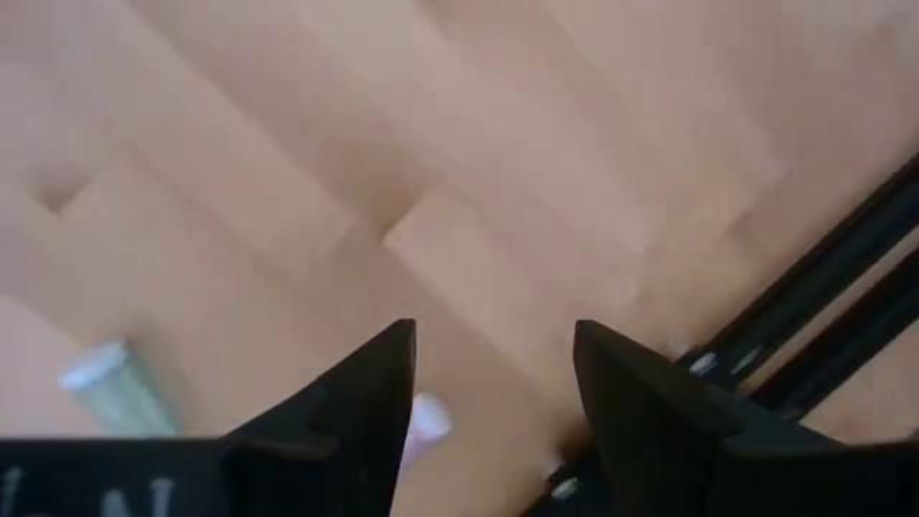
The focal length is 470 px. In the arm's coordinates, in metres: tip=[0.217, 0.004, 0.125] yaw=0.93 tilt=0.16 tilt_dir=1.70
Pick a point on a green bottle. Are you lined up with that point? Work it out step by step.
Green bottle: at (122, 387)
Spot straight below the gripper: (447, 227)
Gap right in the picture ≈ -0.163 m
Gap up in the picture ≈ -0.073 m
Picture right, in the arm's axes = (cos(yaw), sin(yaw)) = (cos(0.93), sin(0.93)) = (0.598, 0.802)
Picture up, in the arm's axes = (-sin(yaw), cos(yaw)) = (-0.802, 0.598)
Move = gap right × picture right + gap up × picture up = -0.163 × (0.598, 0.802) + (-0.073) × (-0.802, 0.598) = (-0.039, -0.174) m
Target = tip + move = (0.217, 0.004) + (-0.039, -0.174) = (0.178, -0.170) m
Length of the move = √((-0.039)² + (-0.174)²) = 0.178 m
Lined up (within 0.02 m)? 0.178 ≥ 0.02, so no
